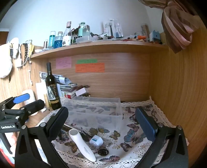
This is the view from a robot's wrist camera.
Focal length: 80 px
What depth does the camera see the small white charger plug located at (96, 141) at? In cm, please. 19 centimeters
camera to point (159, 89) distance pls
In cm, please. 34 centimeters
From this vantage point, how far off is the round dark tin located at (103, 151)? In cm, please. 18 centimeters
